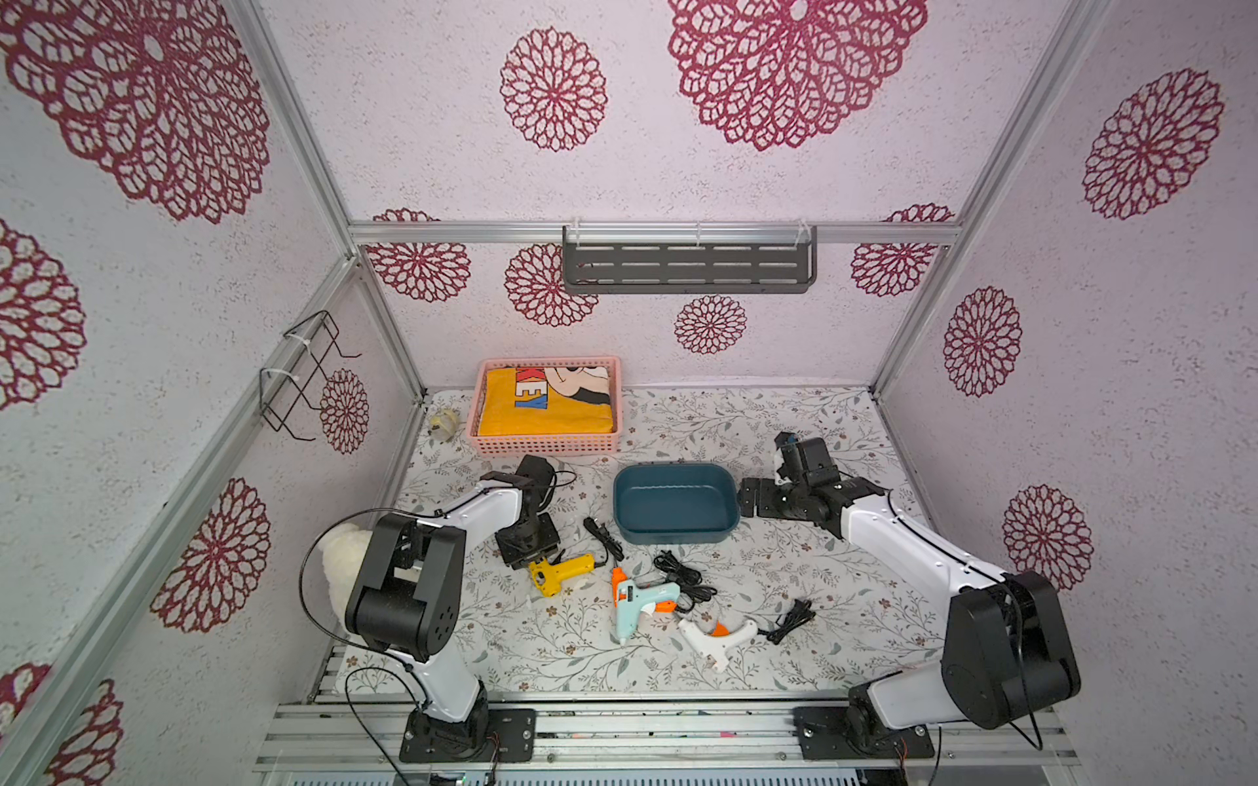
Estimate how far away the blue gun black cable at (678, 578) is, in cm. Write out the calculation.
Real size ≈ 11.6 cm
Opposite edges: (657, 553), (699, 602)
Size in pixels = √((699 − 657)² + (602 − 553)²) = 65 px
Focal length ≈ 490 px
Depth = focal length × real size ÷ size in pixels = 490 × 11.6 ÷ 65 = 87.4 cm
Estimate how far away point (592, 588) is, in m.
0.915
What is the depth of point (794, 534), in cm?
98.2
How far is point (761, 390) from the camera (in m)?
1.243
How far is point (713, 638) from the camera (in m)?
0.837
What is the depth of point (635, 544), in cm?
96.7
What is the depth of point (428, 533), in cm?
52.3
